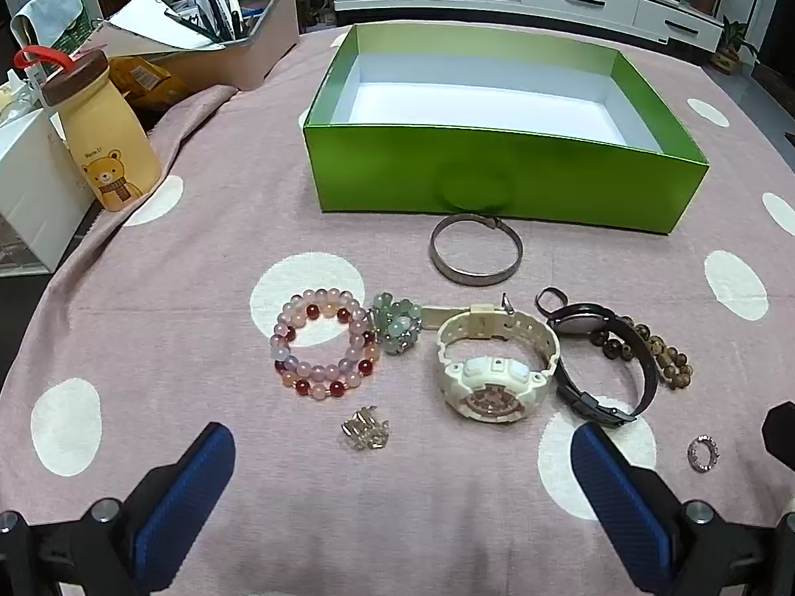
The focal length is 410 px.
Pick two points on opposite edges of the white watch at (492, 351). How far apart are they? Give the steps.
Actual size ≈ 6.2 cm
Edge pixels: (488, 304), (499, 422)
Size in the image = sqrt((499 - 488)^2 + (422 - 304)^2) = 119 px
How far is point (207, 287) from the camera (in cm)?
25.3
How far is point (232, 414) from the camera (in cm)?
20.6
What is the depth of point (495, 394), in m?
0.180
